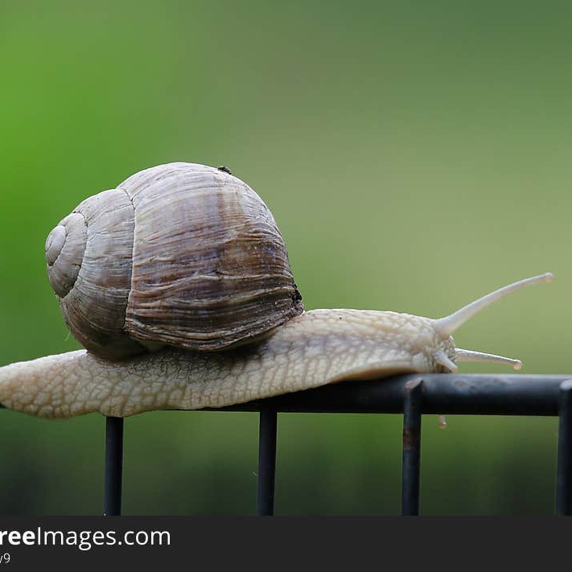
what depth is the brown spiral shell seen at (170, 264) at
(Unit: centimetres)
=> Estimated at 22.0 cm.
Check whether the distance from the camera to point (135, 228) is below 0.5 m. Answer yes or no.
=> yes
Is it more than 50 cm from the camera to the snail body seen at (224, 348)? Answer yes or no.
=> no
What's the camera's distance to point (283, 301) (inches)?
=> Close to 9.0 in.
